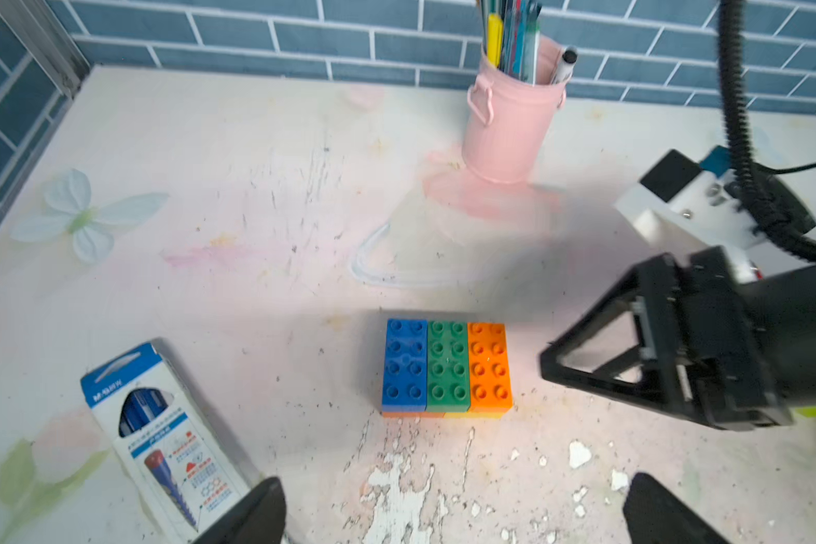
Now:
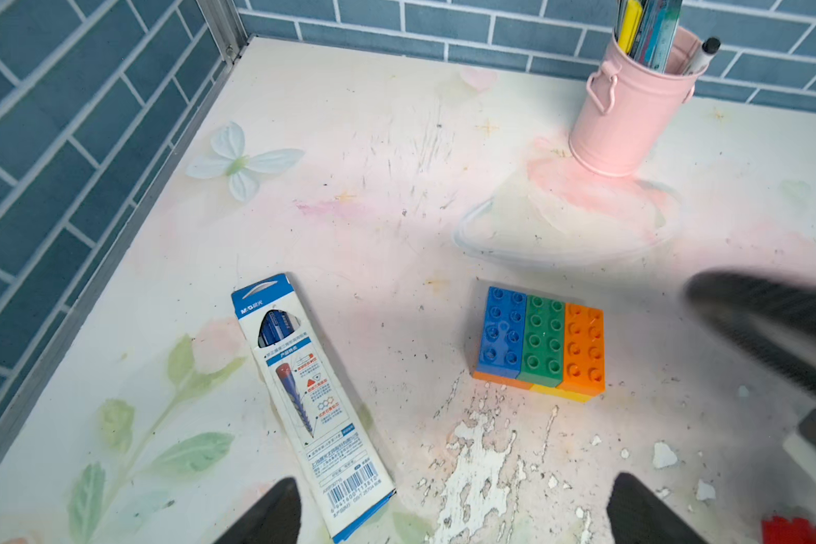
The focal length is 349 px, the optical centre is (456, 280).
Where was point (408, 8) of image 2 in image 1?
[278, 26]
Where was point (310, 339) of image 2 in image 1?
[186, 415]
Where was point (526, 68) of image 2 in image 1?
[415, 82]
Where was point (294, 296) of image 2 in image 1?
[164, 366]
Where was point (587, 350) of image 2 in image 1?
[491, 368]
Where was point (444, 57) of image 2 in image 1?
[328, 76]
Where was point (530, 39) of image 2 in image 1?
[413, 53]
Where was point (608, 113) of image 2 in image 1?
[490, 125]
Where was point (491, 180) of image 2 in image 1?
[387, 201]
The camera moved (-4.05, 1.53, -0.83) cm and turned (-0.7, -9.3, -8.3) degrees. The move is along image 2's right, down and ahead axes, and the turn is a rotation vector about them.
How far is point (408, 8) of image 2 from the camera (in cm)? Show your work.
Match in image 1: (278, 26)
Lens distortion: small, but non-square pixels can throw off triangulation
Depth by eye ≈ 48.2 cm
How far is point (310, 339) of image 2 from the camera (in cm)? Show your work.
Match in image 1: (186, 415)
Lens distortion: small, but non-square pixels can throw off triangulation
Depth by eye ≈ 28.4 cm
